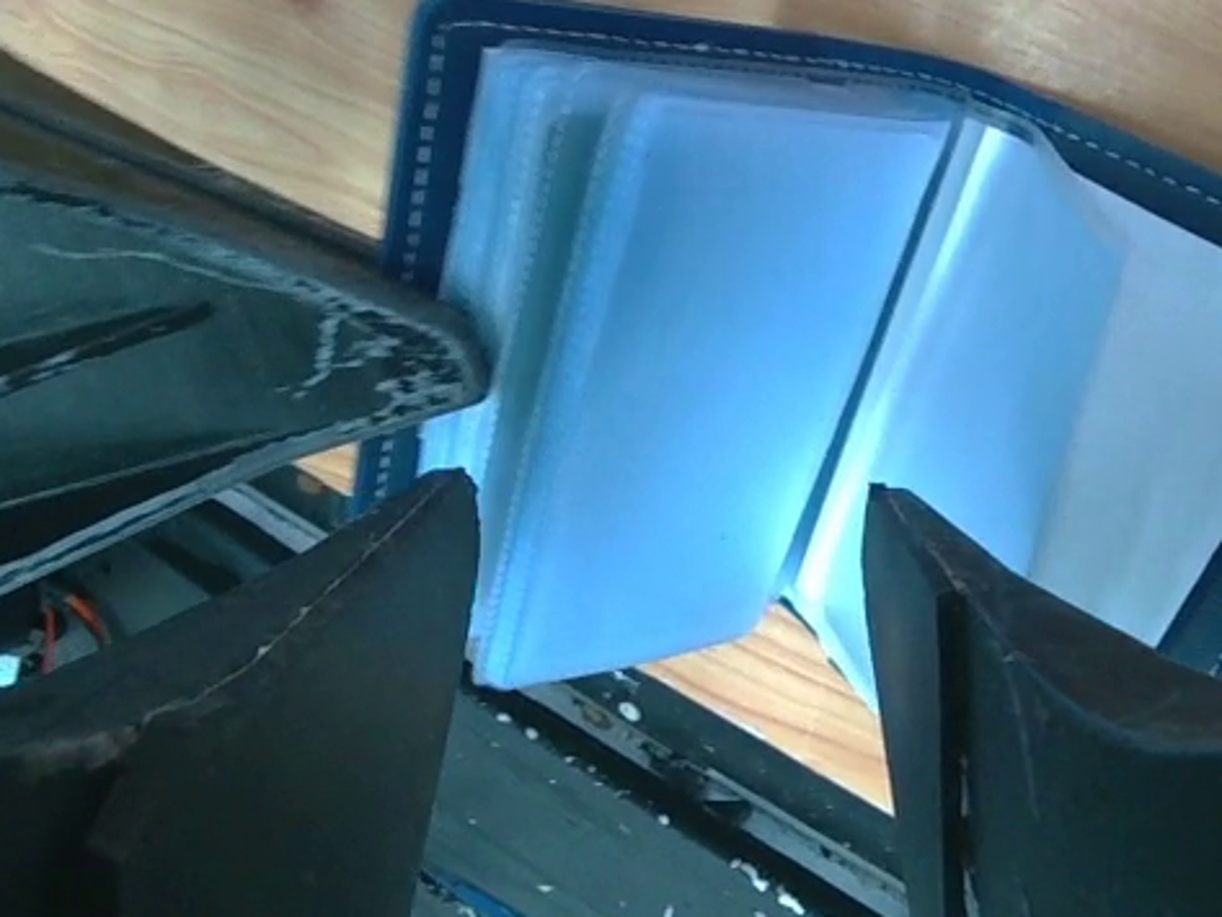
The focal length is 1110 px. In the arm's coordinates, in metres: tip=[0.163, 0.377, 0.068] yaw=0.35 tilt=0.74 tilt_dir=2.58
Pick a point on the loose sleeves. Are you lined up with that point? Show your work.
Loose sleeves: at (711, 373)
Spot straight below the gripper: (665, 499)
Offset right in the image ≈ 0.005 m
Offset up in the image ≈ 0.017 m
Image right, in the arm's axes = (cos(yaw), sin(yaw)) = (cos(0.35), sin(0.35)) = (0.939, 0.343)
Image up, in the arm's axes = (-sin(yaw), cos(yaw)) = (-0.343, 0.939)
Move = offset right × image right + offset up × image up = 0.005 × (0.939, 0.343) + 0.017 × (-0.343, 0.939) = (-0.001, 0.018) m
New position = tip + move = (0.163, 0.377) + (-0.001, 0.018) = (0.162, 0.395) m
Distance to move = √((-0.001)² + 0.018²) = 0.018 m
Lined up (within 0.02 m)? 0.018 < 0.02, so yes
